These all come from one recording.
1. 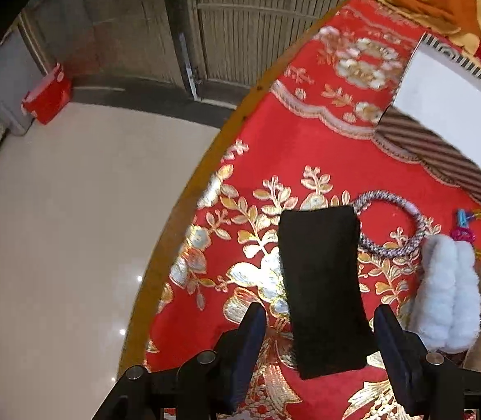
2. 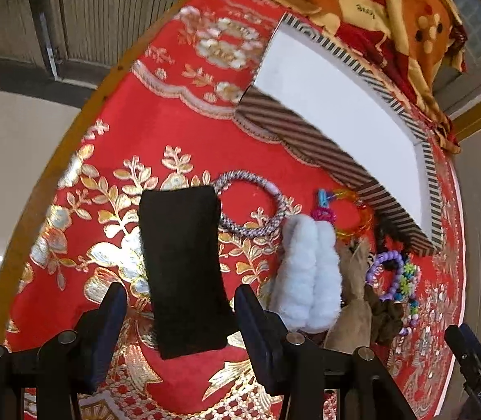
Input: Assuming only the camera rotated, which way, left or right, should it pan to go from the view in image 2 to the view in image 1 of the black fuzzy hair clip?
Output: left
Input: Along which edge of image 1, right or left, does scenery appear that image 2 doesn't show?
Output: left
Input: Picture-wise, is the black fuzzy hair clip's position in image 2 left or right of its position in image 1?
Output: left
